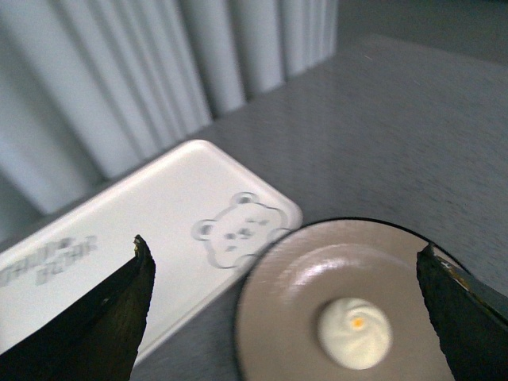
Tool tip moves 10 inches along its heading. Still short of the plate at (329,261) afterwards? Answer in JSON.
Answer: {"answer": false}
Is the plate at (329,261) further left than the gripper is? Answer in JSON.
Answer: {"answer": false}
